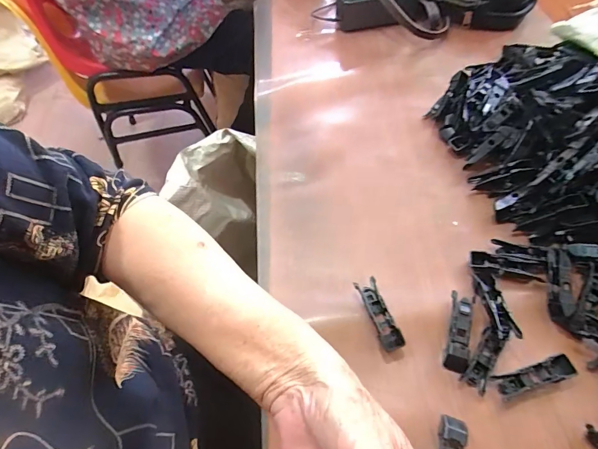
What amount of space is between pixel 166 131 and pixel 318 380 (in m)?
1.02

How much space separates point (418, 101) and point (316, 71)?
0.512 feet

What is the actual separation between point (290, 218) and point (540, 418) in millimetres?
285

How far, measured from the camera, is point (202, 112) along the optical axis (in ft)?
3.40

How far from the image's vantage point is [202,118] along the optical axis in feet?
3.46

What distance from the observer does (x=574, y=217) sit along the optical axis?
0.36 metres

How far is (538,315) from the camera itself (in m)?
0.34

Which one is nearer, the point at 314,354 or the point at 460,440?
the point at 314,354

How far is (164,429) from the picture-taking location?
330 mm

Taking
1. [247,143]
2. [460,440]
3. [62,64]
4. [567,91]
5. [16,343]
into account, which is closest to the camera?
[16,343]

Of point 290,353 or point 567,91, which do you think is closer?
point 290,353

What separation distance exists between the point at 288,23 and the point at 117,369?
592 millimetres

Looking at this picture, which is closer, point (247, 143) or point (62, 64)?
point (247, 143)

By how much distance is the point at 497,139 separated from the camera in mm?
428

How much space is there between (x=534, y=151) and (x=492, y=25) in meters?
0.34

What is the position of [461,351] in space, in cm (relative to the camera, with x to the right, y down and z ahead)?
(13.7, 10.7, 31.0)

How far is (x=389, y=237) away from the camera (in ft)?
1.28

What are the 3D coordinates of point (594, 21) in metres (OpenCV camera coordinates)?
(0.373, -0.256, 0.464)

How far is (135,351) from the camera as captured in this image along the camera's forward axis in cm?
35.4

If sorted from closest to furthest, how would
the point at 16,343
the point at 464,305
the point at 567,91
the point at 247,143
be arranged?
the point at 16,343 < the point at 464,305 < the point at 567,91 < the point at 247,143

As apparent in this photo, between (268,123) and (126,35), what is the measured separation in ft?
1.81

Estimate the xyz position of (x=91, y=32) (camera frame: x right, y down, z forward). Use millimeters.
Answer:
(-463, -428, 818)

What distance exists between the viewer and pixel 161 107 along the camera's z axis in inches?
39.79
